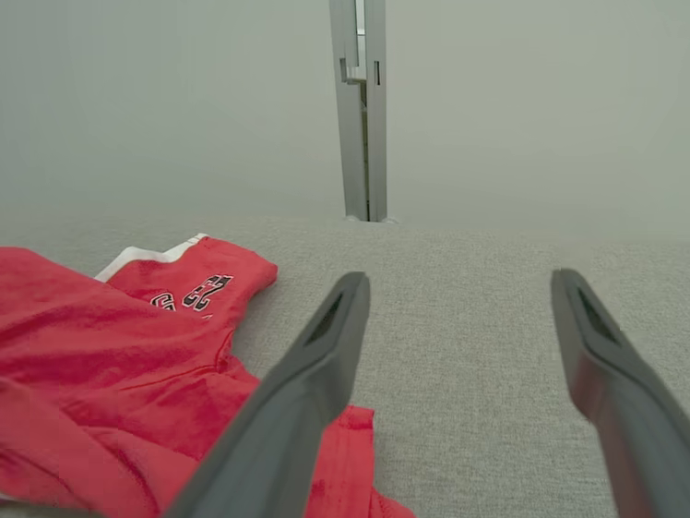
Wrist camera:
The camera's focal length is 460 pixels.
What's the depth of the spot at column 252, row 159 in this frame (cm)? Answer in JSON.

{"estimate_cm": 83.2}

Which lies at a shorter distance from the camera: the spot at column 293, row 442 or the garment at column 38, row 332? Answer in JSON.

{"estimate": "spot at column 293, row 442"}

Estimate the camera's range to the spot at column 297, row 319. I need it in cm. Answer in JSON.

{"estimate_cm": 34.1}

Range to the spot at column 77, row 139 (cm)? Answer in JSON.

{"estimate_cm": 90.1}

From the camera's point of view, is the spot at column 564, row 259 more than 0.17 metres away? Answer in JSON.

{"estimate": true}

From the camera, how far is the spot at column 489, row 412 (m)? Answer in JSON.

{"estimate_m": 0.258}

